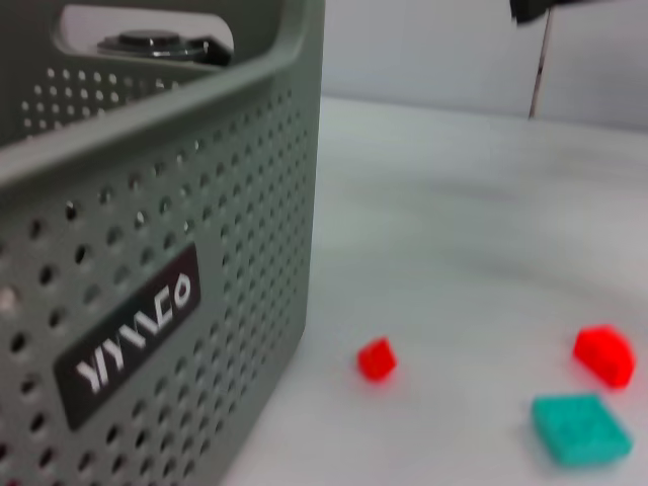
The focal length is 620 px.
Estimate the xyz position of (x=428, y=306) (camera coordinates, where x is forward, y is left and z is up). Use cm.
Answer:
(37.7, -6.8, -3.6)

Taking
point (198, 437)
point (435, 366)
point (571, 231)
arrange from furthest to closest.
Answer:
point (571, 231) > point (435, 366) > point (198, 437)

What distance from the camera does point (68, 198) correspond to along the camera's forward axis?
0.129m

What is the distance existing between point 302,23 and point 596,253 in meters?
0.322

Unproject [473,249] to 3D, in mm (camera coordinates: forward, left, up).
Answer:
(449, -113, -2)

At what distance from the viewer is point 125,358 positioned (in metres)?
0.159

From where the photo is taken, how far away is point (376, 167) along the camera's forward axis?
598 mm

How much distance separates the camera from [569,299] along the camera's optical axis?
391 mm

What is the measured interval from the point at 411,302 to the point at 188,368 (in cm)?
21.1

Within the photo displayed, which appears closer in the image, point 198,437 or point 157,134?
point 157,134

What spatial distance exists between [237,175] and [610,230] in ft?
1.257

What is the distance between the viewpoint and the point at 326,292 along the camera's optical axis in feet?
1.269

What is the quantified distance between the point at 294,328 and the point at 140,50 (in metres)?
0.274

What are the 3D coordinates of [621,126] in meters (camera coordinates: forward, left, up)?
(0.754, -0.367, 0.147)

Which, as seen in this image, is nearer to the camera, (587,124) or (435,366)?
(435,366)

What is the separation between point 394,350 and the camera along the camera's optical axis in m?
0.335

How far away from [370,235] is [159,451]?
30.0 centimetres

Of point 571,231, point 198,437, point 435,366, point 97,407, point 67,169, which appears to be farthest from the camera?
point 571,231

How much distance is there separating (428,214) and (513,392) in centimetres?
21.7

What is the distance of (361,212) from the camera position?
0.501 metres

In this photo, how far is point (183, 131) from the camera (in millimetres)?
164

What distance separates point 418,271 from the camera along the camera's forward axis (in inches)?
16.37

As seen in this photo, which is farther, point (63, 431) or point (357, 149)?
point (357, 149)
